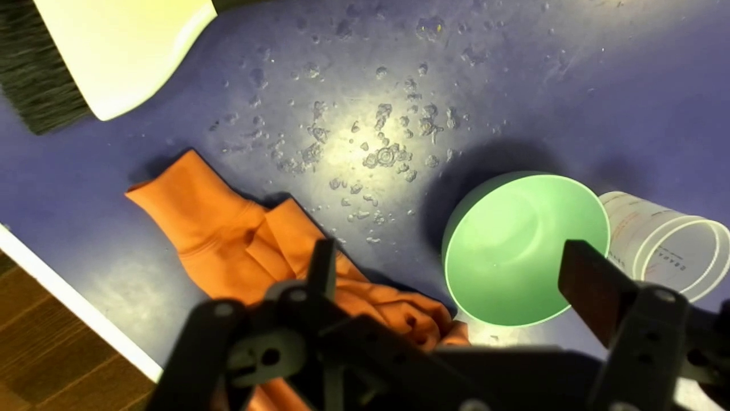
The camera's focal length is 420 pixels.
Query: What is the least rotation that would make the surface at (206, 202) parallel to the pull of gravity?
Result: 59°
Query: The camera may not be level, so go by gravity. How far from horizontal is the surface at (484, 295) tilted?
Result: 61°
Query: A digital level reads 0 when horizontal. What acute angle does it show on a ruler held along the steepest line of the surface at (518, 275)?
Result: 47°
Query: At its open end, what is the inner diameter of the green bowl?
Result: 6 in
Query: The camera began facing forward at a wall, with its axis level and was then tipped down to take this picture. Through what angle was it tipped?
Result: 68°
